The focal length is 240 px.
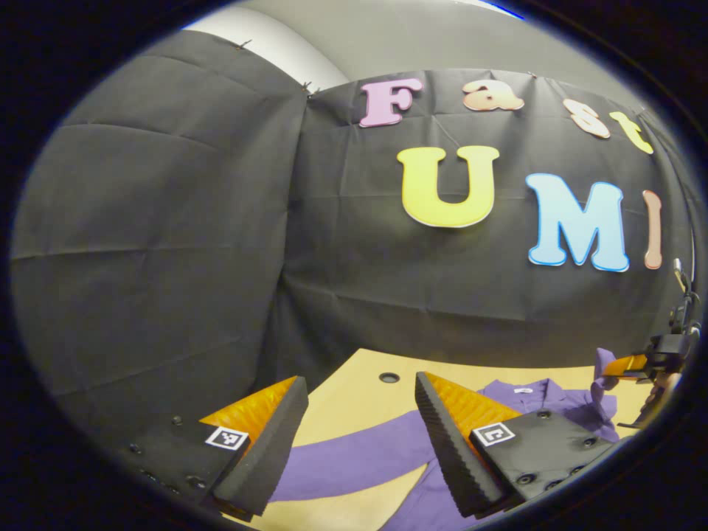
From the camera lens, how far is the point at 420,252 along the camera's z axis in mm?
770

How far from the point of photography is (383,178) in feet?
2.839

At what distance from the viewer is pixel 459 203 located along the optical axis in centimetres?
71.8

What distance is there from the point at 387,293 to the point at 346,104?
1133mm

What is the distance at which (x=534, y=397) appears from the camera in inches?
15.18

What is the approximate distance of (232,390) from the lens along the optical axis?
0.788m

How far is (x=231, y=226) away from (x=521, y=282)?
1.064 m

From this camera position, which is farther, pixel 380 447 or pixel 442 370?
pixel 442 370

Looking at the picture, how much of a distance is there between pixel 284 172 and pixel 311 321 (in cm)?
83.6

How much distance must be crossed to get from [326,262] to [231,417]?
884 mm

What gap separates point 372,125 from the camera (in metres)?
0.920

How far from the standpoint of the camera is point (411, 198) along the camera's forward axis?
801 millimetres

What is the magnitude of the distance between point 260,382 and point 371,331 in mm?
642

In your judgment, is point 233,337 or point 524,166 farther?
point 233,337

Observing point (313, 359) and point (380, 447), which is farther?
point (313, 359)

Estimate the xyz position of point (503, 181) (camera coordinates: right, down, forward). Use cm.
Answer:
(50.4, -32.8, 63.9)

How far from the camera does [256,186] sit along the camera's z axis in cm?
93.2

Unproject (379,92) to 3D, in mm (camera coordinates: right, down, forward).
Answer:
(124, -1028, 911)

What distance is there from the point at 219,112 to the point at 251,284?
87.6cm

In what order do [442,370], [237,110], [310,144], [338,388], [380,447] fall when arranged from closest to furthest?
[380,447] → [338,388] → [442,370] → [237,110] → [310,144]

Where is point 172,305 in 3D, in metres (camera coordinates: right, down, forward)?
(-0.609, 0.147, 0.606)

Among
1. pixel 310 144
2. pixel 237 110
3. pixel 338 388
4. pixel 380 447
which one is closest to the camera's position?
pixel 380 447

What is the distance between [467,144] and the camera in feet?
2.326
